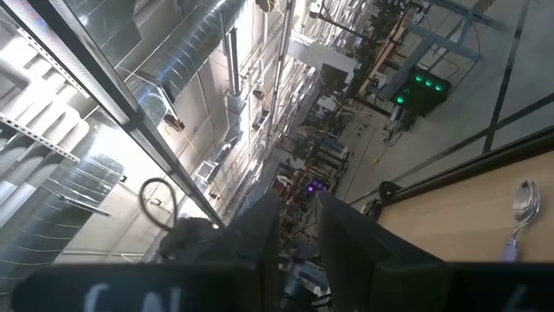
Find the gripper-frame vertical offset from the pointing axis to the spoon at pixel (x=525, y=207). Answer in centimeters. down 11.8 centimeters
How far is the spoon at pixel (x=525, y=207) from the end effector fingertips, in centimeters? approximately 36.4 centimeters
